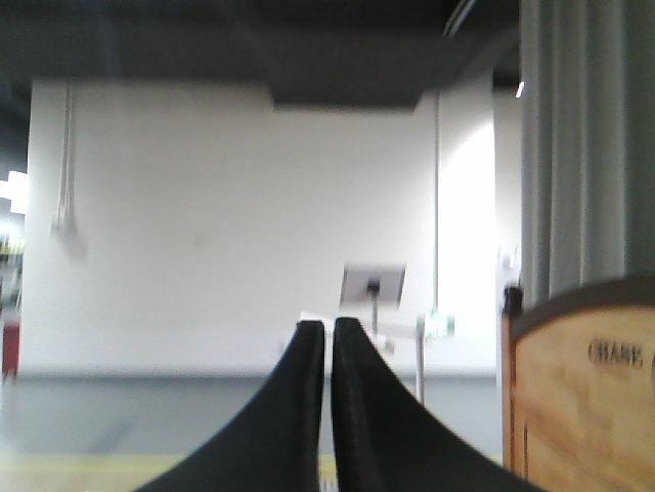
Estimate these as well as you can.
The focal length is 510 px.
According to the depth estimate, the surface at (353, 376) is 0.08 m from the camera.
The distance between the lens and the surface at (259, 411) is 0.08 m.
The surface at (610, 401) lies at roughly 1.03 m from the camera.
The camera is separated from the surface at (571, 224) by 1.41 m.
